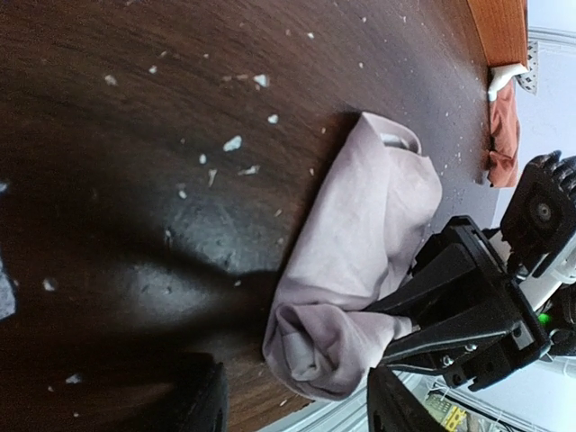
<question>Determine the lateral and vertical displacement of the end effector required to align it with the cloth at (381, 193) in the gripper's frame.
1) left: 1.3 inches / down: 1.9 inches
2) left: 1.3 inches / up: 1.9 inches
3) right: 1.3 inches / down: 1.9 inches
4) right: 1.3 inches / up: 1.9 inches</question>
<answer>4) right: 1.3 inches / up: 1.9 inches</answer>
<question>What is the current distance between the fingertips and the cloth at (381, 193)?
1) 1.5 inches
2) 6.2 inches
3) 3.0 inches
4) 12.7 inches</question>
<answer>3) 3.0 inches</answer>
